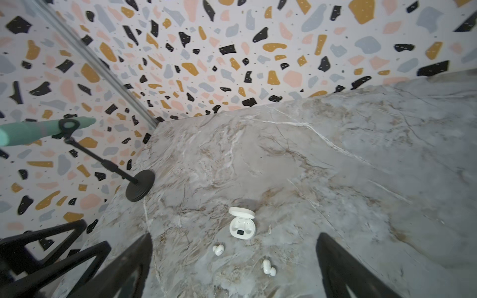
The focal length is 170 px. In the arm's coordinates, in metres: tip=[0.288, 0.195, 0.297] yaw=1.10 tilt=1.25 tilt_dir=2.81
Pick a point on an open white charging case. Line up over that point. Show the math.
Open white charging case: at (242, 225)
Where the gripper would land: (299, 289)
Error right in the picture ≈ -0.090 m
Error up in the picture ≈ 0.107 m
Picture right, in the arm's axes = (cos(yaw), sin(yaw)) = (cos(1.10), sin(1.10)) = (0.454, 0.891)
Picture up, in the arm's axes = (-sin(yaw), cos(yaw)) = (-0.891, 0.454)
Move = error right × picture right + error up × picture up = -0.090 × (0.454, 0.891) + 0.107 × (-0.891, 0.454) = (-0.136, -0.032) m
Target = tip + move = (0.288, 0.195) + (-0.136, -0.032) = (0.152, 0.163) m
Length of the move = √((-0.136)² + (-0.032)²) = 0.140 m
Lined up before moving (within 0.02 m)? 0.140 ≥ 0.02, so no
